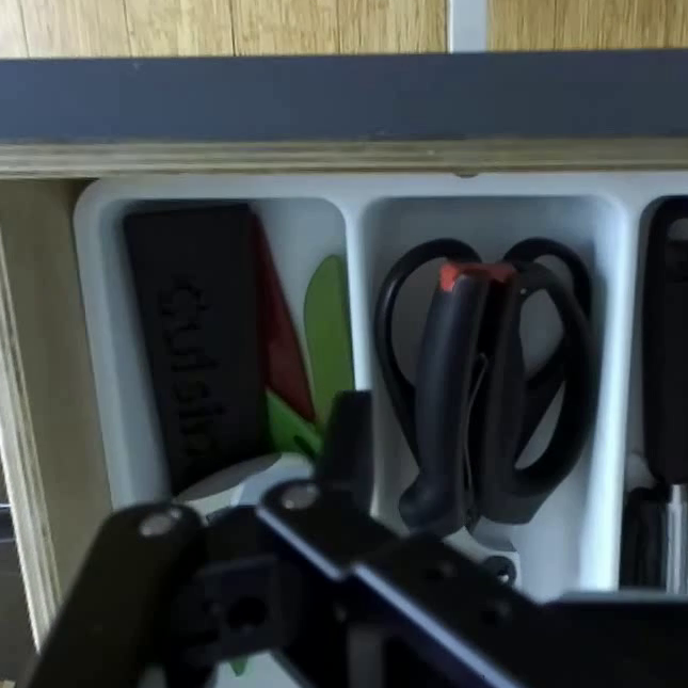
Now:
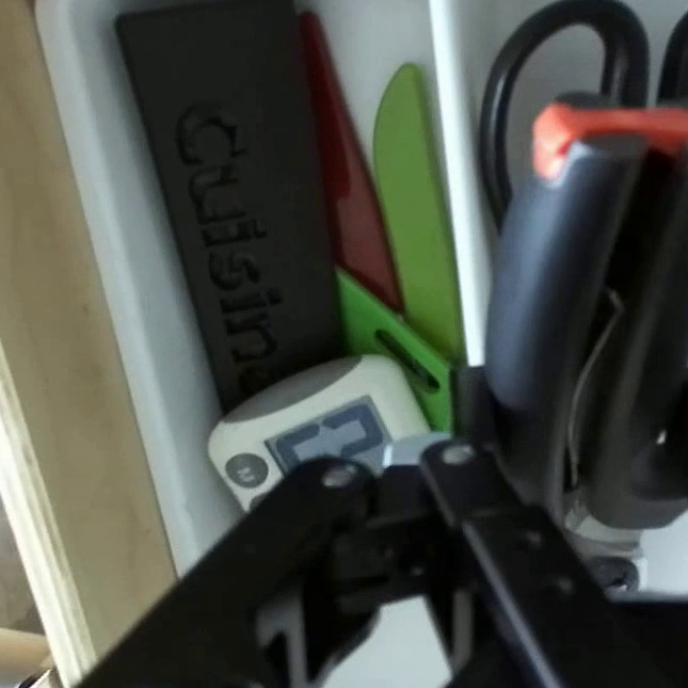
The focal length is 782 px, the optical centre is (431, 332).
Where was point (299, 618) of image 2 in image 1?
on the gripper
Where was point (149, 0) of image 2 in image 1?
[149, 207]
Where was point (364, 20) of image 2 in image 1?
[299, 227]
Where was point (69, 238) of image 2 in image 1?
[78, 369]
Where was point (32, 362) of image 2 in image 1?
[50, 461]
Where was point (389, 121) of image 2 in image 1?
[313, 293]
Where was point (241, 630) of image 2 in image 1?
on the gripper
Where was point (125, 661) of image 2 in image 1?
on the gripper
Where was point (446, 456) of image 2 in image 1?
on the gripper
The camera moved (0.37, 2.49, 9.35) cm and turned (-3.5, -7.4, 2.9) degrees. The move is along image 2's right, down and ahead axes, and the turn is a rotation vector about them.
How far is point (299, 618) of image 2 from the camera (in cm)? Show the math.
Match in image 1: it moves with the camera, so can't triangulate
Depth by eye ≈ 9.8 cm
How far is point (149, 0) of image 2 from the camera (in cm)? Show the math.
Match in image 1: (149, 207)
Lens distortion: small
With the camera's turn undone = (149, 207) rotated by (3.5, 7.4, -2.9) degrees = (249, 175)
Parallax in y = 175 - 0 = 175 px
Pixels from centre = 175 - 332 = -157 px
Depth = (focal length · move down - pixels from centre · move ahead) / parallax = (782 · 2.49 - (-157) · 9.35) / 175 = (1947.18 - (-1467.95)) / 175 = 3415.13 / 175 = 19.5 cm
